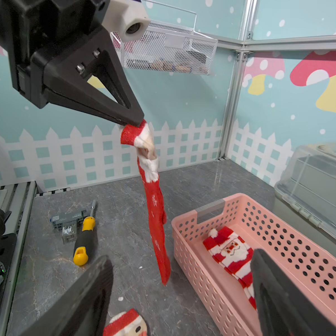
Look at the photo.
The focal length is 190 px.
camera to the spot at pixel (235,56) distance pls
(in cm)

71.5 cm

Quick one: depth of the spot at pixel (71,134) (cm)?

57.9 cm

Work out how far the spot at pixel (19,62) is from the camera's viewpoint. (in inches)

5.7 in

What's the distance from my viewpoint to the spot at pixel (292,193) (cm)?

39.7 cm

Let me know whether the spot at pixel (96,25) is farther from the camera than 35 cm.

No

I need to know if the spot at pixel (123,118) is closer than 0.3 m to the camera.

Yes

